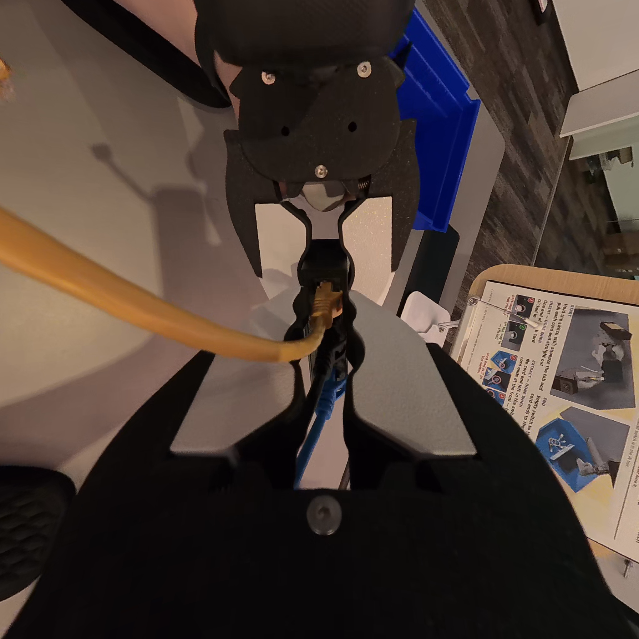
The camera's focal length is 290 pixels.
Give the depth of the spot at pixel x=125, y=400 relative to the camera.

32.5 cm.

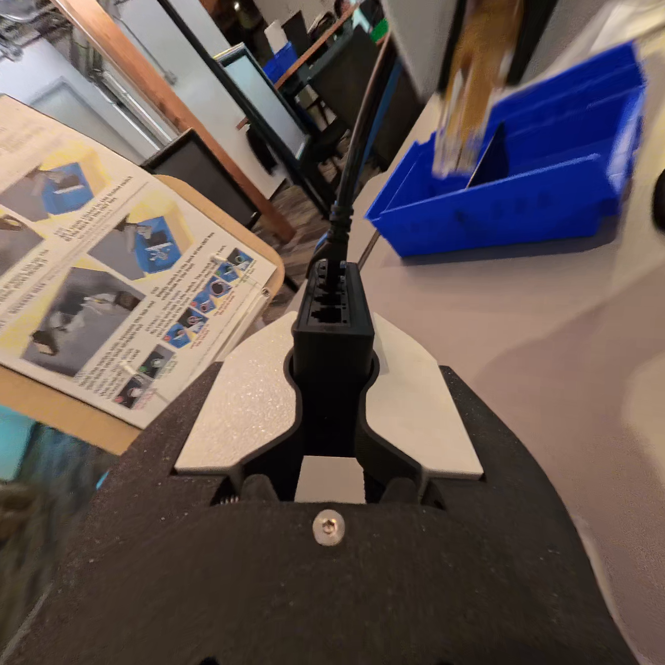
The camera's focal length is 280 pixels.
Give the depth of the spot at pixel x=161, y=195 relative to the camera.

38.8 cm.

